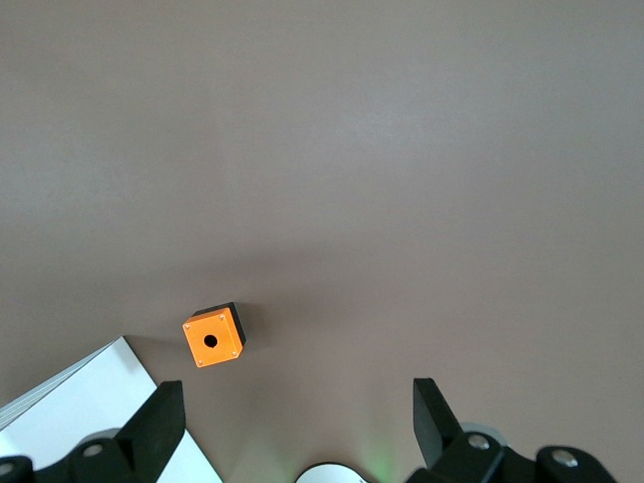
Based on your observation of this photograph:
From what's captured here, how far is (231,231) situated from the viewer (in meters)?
0.656

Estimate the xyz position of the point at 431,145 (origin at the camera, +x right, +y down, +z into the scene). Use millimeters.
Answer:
(172, -158, 627)

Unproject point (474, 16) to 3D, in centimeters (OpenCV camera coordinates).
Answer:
(23.1, -34.8, 59.3)

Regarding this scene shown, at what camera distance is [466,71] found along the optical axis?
607mm

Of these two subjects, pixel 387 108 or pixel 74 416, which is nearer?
pixel 74 416

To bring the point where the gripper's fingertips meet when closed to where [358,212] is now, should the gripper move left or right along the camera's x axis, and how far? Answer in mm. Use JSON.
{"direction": "right", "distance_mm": 68}

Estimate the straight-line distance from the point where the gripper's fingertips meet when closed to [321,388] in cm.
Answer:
57.5

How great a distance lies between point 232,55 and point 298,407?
61.0cm

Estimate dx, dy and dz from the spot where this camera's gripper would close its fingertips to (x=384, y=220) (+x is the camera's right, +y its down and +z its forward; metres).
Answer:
(0.111, -0.097, 0.485)

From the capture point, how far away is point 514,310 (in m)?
0.671

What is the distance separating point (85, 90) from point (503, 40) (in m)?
0.667

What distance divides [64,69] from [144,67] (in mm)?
129

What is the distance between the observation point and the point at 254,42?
605 mm

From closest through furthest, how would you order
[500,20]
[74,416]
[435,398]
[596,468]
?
[596,468]
[435,398]
[74,416]
[500,20]

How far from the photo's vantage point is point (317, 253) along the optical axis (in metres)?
0.660

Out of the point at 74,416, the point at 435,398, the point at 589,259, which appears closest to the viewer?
the point at 435,398

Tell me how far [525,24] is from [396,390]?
2.093ft

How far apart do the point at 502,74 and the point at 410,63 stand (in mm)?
147

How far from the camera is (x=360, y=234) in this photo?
0.653 metres

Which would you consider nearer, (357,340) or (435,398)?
(435,398)

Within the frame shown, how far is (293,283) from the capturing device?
669 mm

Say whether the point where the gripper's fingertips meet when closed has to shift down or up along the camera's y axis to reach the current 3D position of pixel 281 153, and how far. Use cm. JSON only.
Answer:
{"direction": "up", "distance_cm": 20.5}

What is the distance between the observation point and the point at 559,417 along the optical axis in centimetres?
70.3

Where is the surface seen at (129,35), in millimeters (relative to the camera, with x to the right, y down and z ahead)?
(-306, -326, 606)

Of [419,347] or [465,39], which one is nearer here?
[465,39]

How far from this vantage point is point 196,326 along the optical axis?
619mm

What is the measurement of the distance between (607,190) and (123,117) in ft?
2.625
